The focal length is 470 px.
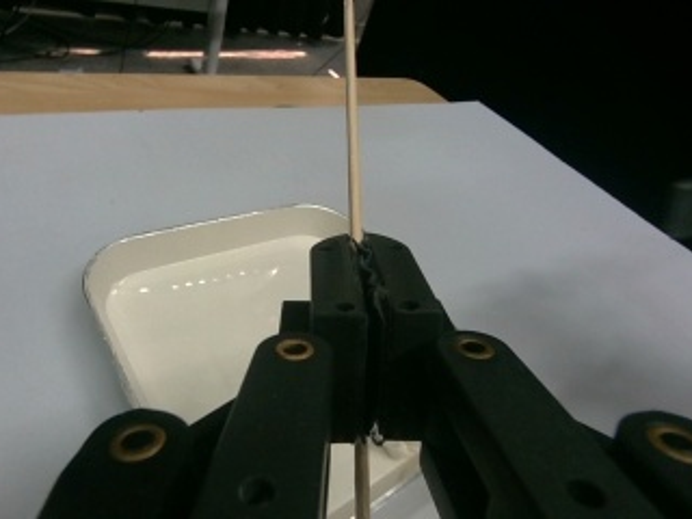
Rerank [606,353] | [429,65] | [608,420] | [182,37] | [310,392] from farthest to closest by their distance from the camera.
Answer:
[182,37] → [429,65] → [606,353] → [608,420] → [310,392]

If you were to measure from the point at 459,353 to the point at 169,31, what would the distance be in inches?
84.74

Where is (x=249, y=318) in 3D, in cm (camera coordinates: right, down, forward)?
(-4.6, 2.8, 22.2)

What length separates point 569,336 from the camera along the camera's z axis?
0.30m

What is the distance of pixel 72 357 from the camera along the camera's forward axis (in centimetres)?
17.9

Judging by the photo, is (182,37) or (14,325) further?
(182,37)

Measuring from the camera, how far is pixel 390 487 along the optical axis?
7.31 inches

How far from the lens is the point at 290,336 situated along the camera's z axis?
75 millimetres

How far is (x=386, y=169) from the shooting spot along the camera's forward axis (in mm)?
374

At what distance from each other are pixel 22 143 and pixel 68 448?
192mm

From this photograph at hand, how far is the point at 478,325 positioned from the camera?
0.907 feet

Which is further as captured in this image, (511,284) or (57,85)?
(57,85)

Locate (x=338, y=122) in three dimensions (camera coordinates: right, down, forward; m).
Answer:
(-0.007, -0.119, 0.408)

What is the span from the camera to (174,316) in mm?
208

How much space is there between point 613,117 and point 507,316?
643 mm

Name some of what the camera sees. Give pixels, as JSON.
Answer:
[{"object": "thin wooden stick", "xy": [351, 120]}]

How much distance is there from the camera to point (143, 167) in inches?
10.99

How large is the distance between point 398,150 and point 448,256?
0.13m
